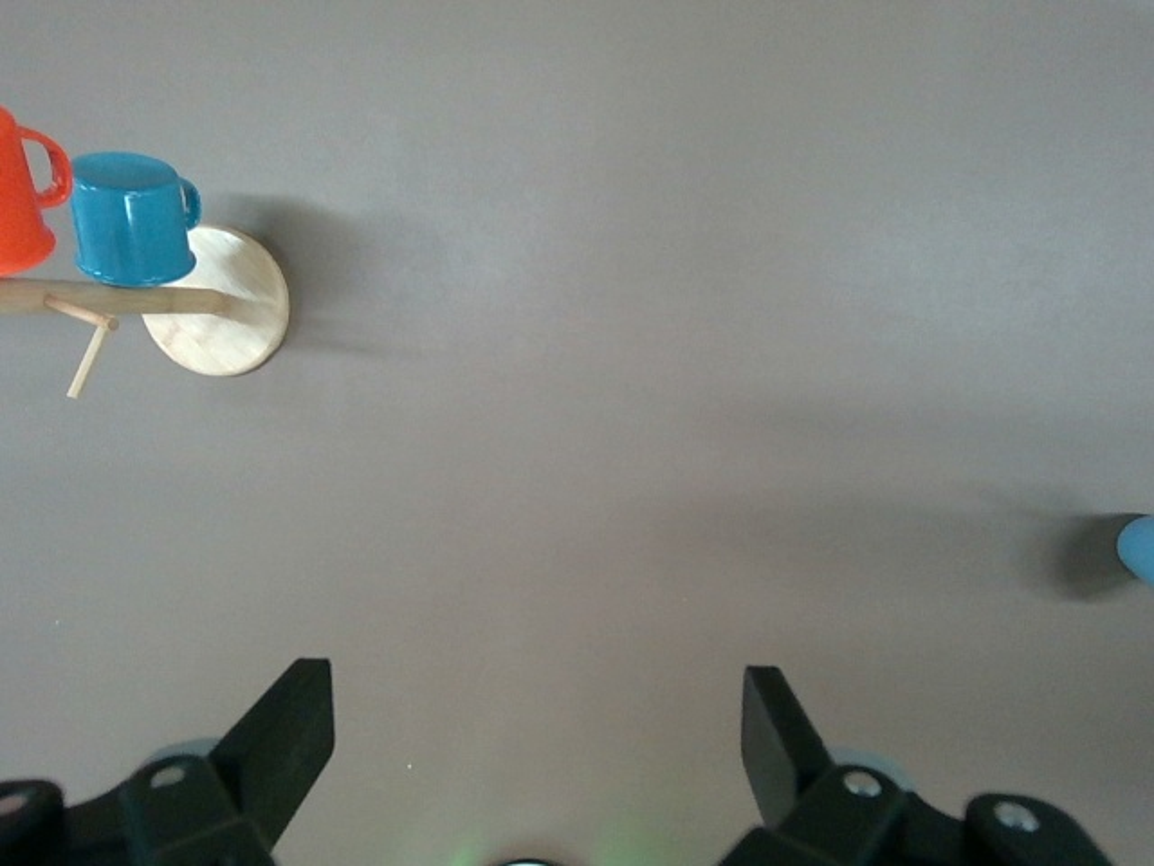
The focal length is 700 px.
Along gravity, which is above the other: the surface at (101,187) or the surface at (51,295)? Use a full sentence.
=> Of the surface at (101,187) and the surface at (51,295), the surface at (51,295) is higher.
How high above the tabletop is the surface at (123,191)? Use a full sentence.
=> Relative to the tabletop, the height of the surface at (123,191) is 15.9 cm.
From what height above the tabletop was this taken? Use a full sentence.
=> The lens's height over the tabletop is 62.5 cm.
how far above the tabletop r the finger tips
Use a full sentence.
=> The fingertips are 47.5 cm off the tabletop.
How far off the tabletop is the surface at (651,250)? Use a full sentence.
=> Measured up from the tabletop, the surface at (651,250) is at 0.0 cm.
